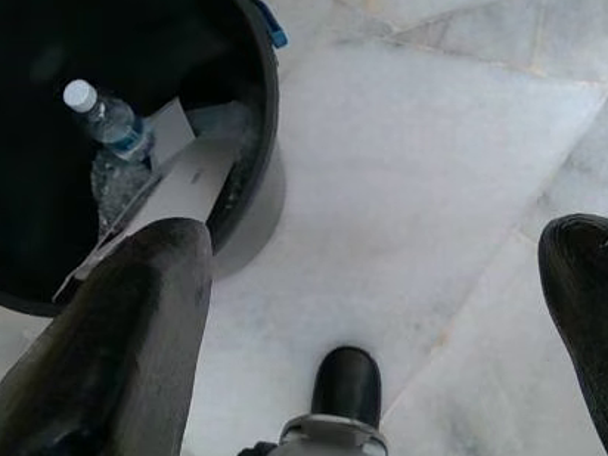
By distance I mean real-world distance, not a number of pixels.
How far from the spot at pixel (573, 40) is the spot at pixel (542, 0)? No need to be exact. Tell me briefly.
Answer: The distance is about 6 cm.
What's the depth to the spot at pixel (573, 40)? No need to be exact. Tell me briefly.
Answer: It's 68 cm away.
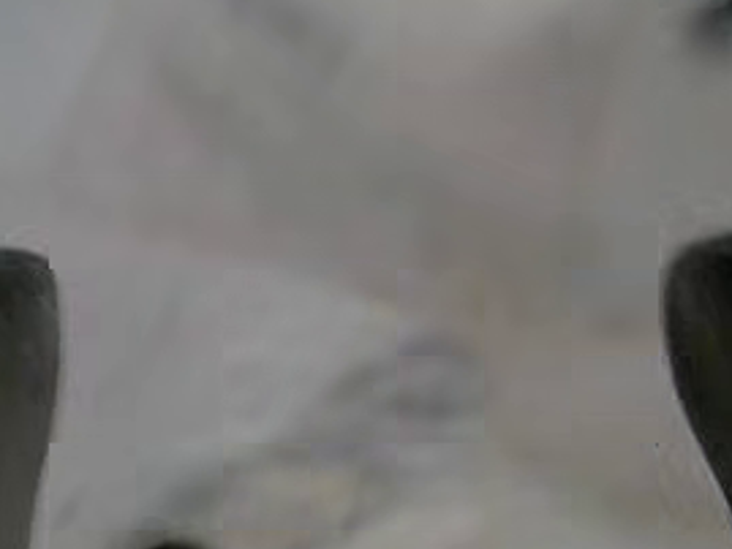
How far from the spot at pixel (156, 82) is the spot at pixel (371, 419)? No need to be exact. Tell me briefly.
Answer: The distance is about 27 cm.
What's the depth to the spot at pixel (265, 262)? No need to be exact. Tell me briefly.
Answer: It's 70 cm away.
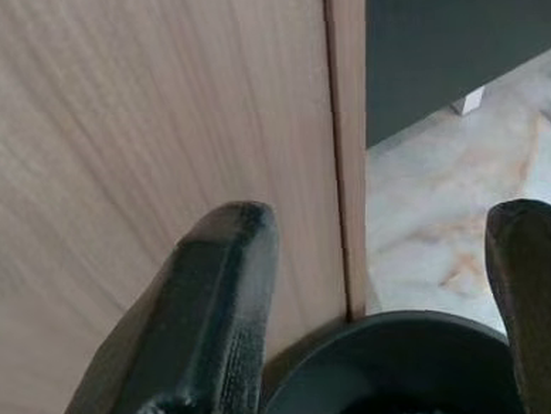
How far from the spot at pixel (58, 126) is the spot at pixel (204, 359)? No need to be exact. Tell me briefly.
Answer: The distance is about 15 cm.
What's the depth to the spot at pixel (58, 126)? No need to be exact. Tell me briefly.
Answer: It's 19 cm away.
